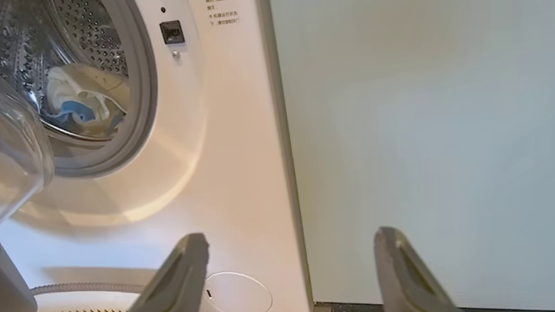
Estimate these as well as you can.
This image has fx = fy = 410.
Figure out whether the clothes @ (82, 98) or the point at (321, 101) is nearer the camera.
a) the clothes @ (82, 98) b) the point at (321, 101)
b
